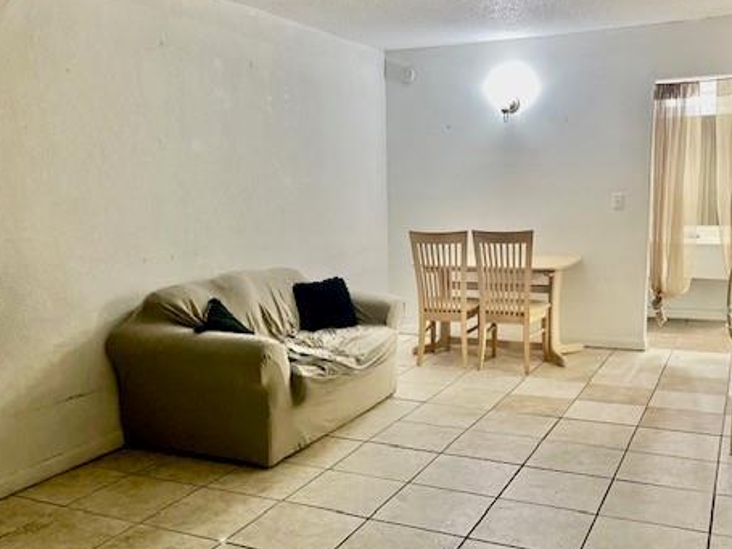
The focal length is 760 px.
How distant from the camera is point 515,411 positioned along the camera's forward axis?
4.25 m

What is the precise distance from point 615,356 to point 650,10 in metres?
2.37

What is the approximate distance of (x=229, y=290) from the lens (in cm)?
413

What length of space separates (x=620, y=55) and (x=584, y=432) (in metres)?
3.00

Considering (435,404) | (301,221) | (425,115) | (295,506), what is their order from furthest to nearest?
1. (425,115)
2. (301,221)
3. (435,404)
4. (295,506)

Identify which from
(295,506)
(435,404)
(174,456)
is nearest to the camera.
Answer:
(295,506)

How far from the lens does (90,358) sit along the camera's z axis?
139 inches

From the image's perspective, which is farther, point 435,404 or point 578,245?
point 578,245

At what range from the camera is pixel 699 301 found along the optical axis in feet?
22.6

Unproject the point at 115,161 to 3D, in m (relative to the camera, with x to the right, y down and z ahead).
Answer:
(-1.19, -0.53, 3.66)

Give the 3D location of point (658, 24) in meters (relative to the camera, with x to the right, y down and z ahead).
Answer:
(2.04, -1.74, 5.44)

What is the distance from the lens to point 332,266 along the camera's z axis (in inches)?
220

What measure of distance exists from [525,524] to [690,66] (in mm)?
3854

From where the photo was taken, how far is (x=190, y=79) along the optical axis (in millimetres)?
4143

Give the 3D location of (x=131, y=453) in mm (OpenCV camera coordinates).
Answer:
(-1144, 870, 3667)

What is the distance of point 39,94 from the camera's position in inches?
129

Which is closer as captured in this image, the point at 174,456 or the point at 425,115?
the point at 174,456

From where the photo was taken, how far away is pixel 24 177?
3.19 m

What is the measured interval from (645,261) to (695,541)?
3295mm

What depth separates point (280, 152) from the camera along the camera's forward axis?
16.2ft

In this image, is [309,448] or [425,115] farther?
[425,115]

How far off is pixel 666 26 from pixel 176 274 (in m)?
3.80

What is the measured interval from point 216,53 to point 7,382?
217cm
